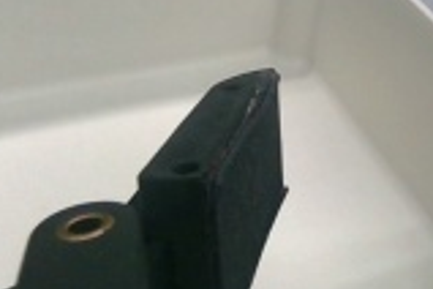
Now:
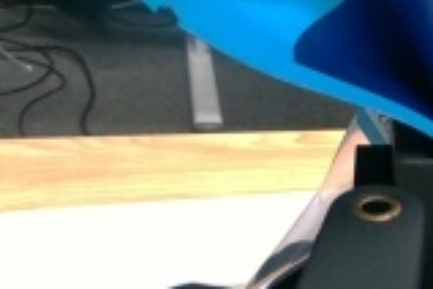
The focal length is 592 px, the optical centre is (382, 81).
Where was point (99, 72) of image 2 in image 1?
out of view
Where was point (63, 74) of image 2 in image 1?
out of view
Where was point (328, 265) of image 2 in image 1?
on the gripper
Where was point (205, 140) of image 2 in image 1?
out of view
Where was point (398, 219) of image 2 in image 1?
on the gripper
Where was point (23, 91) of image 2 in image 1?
out of view
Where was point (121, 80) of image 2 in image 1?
out of view
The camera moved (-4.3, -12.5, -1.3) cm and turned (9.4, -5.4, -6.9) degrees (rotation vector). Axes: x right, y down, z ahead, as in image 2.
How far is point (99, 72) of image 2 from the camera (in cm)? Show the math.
In image 1: out of view, so can't triangulate
Depth by eye ≈ 156.9 cm
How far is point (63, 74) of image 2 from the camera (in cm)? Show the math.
In image 1: out of view, so can't triangulate
Depth by eye ≈ 152.2 cm
